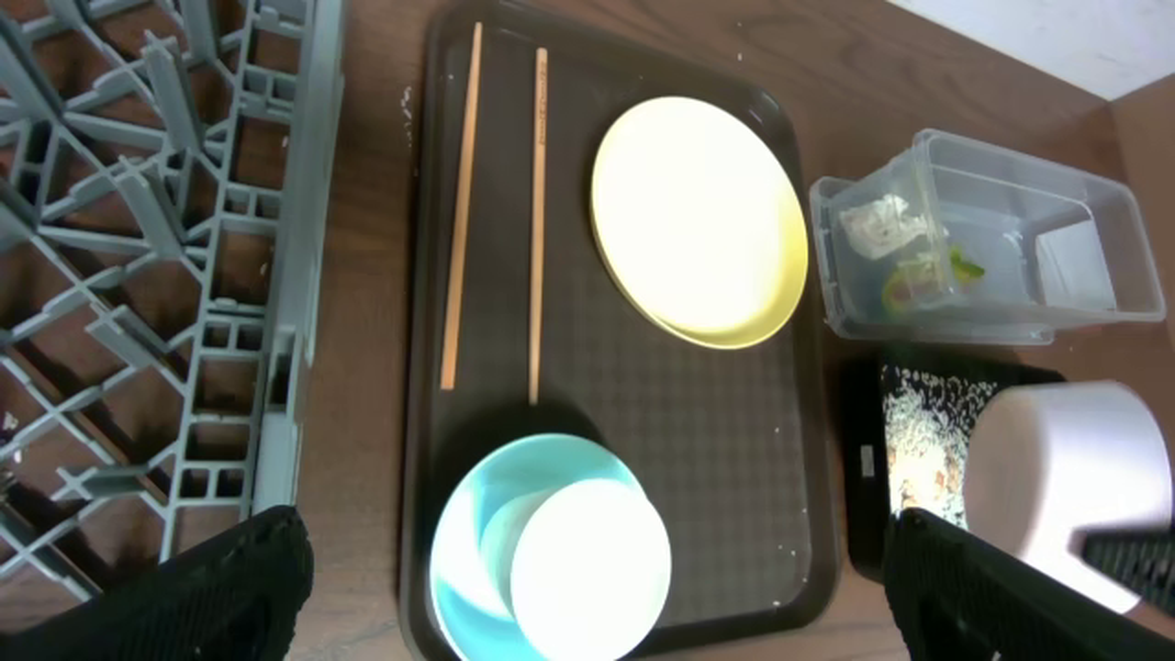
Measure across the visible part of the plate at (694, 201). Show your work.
Real size ≈ 18.7 cm
Opposite edges: (639, 105), (758, 343)
Size in the image = √((758 - 639)² + (343 - 105)²) = 266 px
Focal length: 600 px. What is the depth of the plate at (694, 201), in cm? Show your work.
Depth = focal length · real size / size in the image = 600 · 18.7 / 266 = 42.2 cm
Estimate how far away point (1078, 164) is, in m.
0.745
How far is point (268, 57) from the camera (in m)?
0.316
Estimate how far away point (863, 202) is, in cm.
47.1
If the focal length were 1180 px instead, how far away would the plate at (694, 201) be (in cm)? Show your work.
Depth = focal length · real size / size in the image = 1180 · 18.7 / 266 = 83.0 cm
